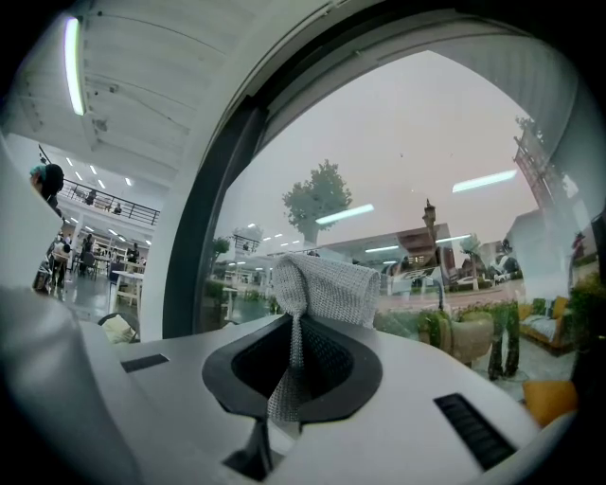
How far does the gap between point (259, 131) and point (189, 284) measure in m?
1.028

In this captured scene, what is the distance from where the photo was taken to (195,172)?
126.4 centimetres

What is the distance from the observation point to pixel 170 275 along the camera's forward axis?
413mm

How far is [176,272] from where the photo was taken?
42.9 cm

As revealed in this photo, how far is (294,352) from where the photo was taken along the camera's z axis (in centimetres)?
7.9

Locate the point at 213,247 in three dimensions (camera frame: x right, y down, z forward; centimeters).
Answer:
(-36.6, 2.1, 54.0)

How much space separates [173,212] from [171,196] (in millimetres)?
174

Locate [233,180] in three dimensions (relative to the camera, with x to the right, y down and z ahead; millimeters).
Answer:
(-347, -318, 656)

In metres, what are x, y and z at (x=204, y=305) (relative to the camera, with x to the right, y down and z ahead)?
(-0.378, 0.247, 0.472)

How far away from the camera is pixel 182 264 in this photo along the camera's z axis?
0.449 metres

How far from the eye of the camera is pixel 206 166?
569mm

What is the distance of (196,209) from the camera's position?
1.700ft

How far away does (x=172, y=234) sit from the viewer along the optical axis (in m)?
1.062

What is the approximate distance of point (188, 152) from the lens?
1.273 meters
